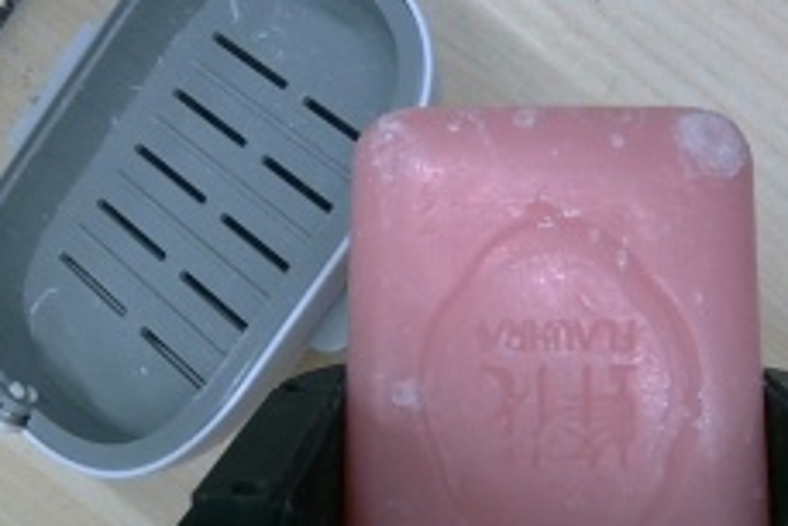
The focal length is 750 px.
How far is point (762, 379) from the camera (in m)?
0.096
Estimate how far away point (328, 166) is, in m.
0.168
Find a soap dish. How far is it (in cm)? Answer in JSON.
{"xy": [111, 225], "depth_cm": 18.1}
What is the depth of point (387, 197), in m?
0.091
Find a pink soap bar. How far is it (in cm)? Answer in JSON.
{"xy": [555, 458], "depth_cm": 8.7}
